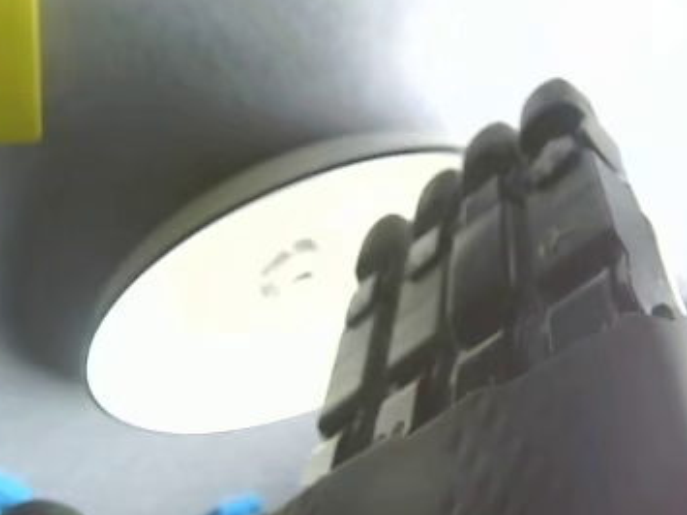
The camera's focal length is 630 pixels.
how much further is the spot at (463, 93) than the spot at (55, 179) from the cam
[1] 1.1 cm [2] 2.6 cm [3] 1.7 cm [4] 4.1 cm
[4] 4.1 cm
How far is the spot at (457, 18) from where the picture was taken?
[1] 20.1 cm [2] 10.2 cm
[1] 20.1 cm
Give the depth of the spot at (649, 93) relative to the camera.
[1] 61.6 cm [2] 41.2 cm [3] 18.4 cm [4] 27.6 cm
[4] 27.6 cm
